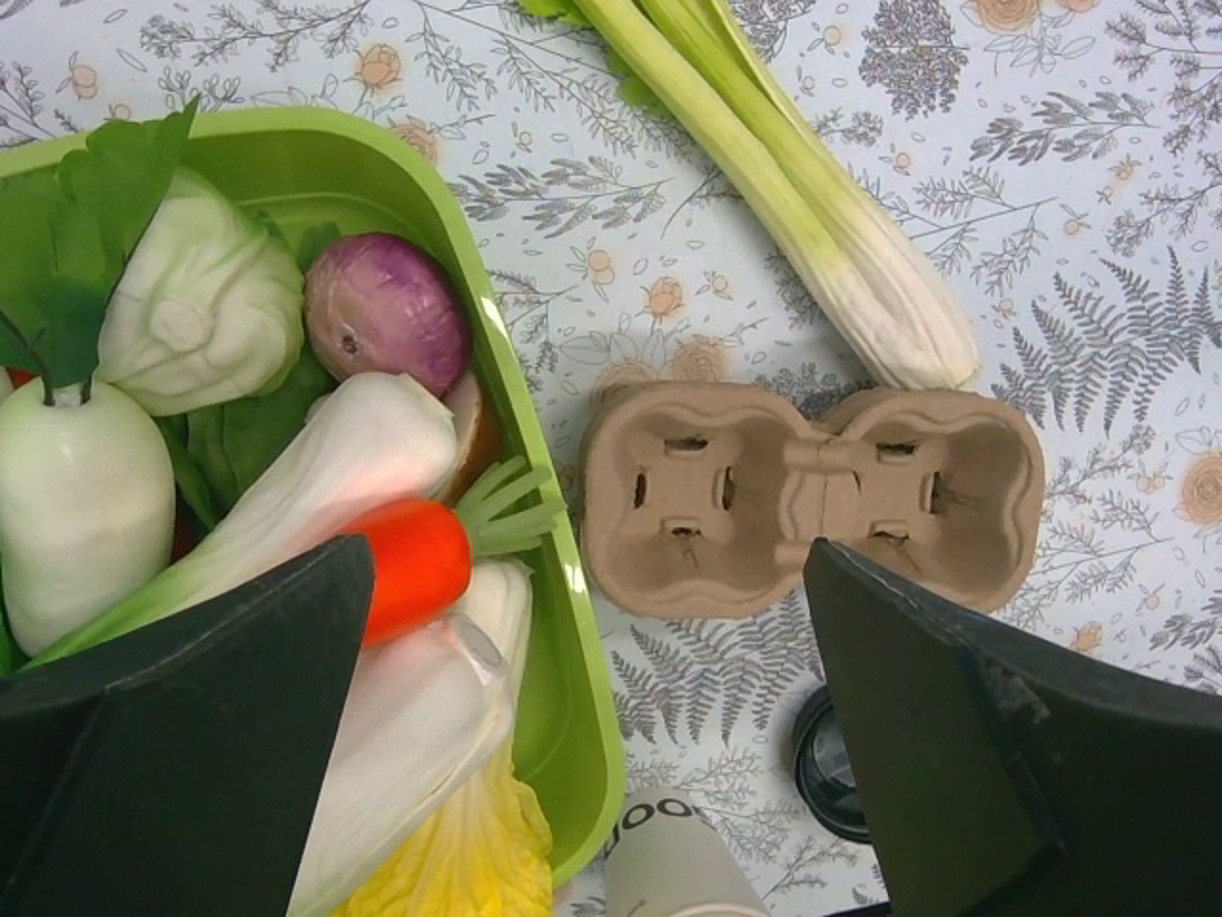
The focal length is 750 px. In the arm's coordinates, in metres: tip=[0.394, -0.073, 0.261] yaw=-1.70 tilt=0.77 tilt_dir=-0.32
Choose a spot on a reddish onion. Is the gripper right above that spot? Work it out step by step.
Reddish onion: at (384, 314)
Going straight down, the gripper lands at: (525, 462)
Error right in the image ≈ -0.055 m
Error up in the image ≈ 0.059 m
Image right, in the arm's axes = (cos(yaw), sin(yaw)) = (cos(-1.70), sin(-1.70)) = (-0.129, -0.992)
Image up, in the arm's axes = (-sin(yaw), cos(yaw)) = (0.992, -0.129)
Move = error right × image right + error up × image up = -0.055 × (-0.129, -0.992) + 0.059 × (0.992, -0.129) = (0.066, 0.047) m
New position = tip + move = (0.394, -0.073) + (0.066, 0.047) = (0.460, -0.026) m
Length of the move = √(0.066² + 0.047²) = 0.081 m
Lined up (within 0.02 m)? 0.081 ≥ 0.02, so no
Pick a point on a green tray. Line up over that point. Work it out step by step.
Green tray: at (312, 167)
Going straight down, the gripper lands at: (525, 462)
Error right in the image ≈ -0.085 m
Error up in the image ≈ 0.122 m
Image right, in the arm's axes = (cos(yaw), sin(yaw)) = (cos(-1.70), sin(-1.70)) = (-0.129, -0.992)
Image up, in the arm's axes = (-sin(yaw), cos(yaw)) = (0.992, -0.129)
Move = error right × image right + error up × image up = -0.085 × (-0.129, -0.992) + 0.122 × (0.992, -0.129) = (0.132, 0.069) m
New position = tip + move = (0.394, -0.073) + (0.132, 0.069) = (0.526, -0.004) m
Length of the move = √(0.132² + 0.069²) = 0.149 m
Already lined up (within 0.02 m)? 0.149 ≥ 0.02, so no
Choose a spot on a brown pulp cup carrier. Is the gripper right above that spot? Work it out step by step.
Brown pulp cup carrier: at (715, 486)
Going straight down, the gripper lands at: (525, 462)
Error right in the image ≈ 0.096 m
Error up in the image ≈ -0.020 m
Image right, in the arm's axes = (cos(yaw), sin(yaw)) = (cos(-1.70), sin(-1.70)) = (-0.129, -0.992)
Image up, in the arm's axes = (-sin(yaw), cos(yaw)) = (0.992, -0.129)
Move = error right × image right + error up × image up = 0.096 × (-0.129, -0.992) + (-0.020) × (0.992, -0.129) = (-0.032, -0.093) m
New position = tip + move = (0.394, -0.073) + (-0.032, -0.093) = (0.362, -0.166) m
Length of the move = √((-0.032)² + (-0.093)²) = 0.098 m
Lined up (within 0.02 m)? 0.098 ≥ 0.02, so no
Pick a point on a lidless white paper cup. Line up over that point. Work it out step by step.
Lidless white paper cup: at (669, 864)
Going straight down, the gripper lands at: (525, 462)
Error right in the image ≈ 0.067 m
Error up in the image ≈ -0.195 m
Image right, in the arm's axes = (cos(yaw), sin(yaw)) = (cos(-1.70), sin(-1.70)) = (-0.129, -0.992)
Image up, in the arm's axes = (-sin(yaw), cos(yaw)) = (0.992, -0.129)
Move = error right × image right + error up × image up = 0.067 × (-0.129, -0.992) + (-0.195) × (0.992, -0.129) = (-0.202, -0.041) m
New position = tip + move = (0.394, -0.073) + (-0.202, -0.041) = (0.192, -0.114) m
Length of the move = √((-0.202)² + (-0.041)²) = 0.206 m
Already lined up (within 0.02 m)? 0.206 ≥ 0.02, so no
